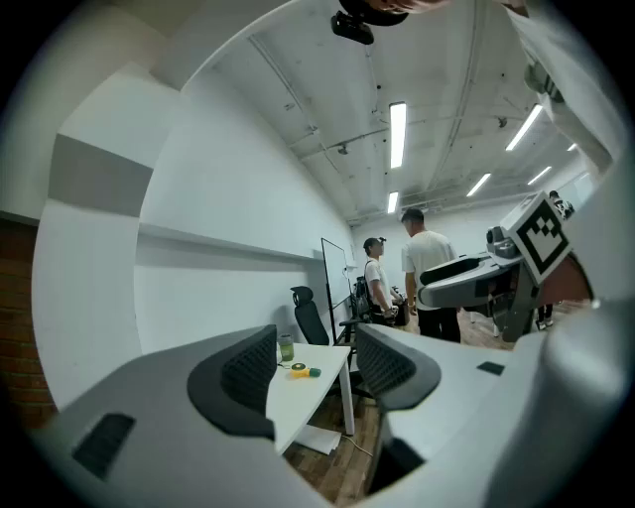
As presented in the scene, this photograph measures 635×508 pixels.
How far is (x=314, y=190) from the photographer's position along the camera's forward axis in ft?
8.075

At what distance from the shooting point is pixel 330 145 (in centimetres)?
195.2

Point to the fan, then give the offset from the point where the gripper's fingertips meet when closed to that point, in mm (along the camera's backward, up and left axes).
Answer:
(299,371), offset (-458, -480, 89)

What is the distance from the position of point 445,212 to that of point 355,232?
3300 millimetres

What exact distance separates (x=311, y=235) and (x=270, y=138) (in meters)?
1.294

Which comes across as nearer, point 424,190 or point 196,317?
point 196,317

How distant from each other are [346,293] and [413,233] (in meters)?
1.508

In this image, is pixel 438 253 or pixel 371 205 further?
pixel 371 205

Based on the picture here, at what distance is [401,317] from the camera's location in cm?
261.8

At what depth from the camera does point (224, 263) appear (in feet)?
2.994

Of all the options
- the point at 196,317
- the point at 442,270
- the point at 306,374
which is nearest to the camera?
the point at 442,270

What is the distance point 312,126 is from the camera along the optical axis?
1.525 metres

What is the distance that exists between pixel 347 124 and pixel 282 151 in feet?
3.153

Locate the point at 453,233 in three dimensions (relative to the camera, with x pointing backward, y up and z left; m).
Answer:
(-3.951, 0.649, -4.555)

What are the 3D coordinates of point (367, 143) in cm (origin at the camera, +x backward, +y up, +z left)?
(-216.1, 188.5, -86.4)

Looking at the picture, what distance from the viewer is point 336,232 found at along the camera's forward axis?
3.308 metres

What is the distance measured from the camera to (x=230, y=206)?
0.854 metres

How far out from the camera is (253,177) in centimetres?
110.5
